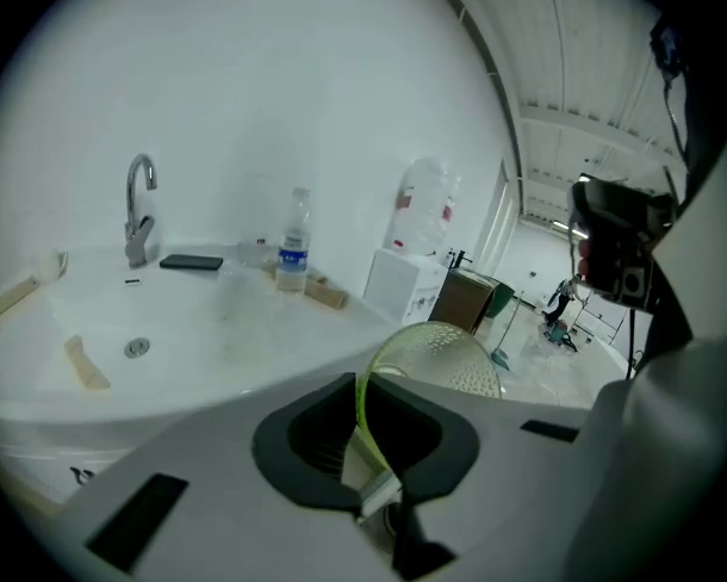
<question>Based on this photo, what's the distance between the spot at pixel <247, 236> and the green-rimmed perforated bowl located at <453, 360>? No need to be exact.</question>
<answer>584 millimeters.</answer>
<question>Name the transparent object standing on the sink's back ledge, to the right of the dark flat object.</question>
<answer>A plastic water bottle</answer>
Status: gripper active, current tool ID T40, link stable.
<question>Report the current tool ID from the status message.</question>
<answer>The current tool ID is T40.</answer>
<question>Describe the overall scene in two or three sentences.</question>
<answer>A wrist-mounted camera looks over a dark two-fingered gripper holding the rim of a perforated basket beside a white sink. The sink has a curved faucet, with a bottle and a dark flat object on its ledge. To the right, a large clear water jug sits on a white dispenser, and a bright room with a pale floor extends into the background.</answer>
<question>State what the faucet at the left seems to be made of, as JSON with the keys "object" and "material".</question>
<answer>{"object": "faucet", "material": "shiny metal"}</answer>
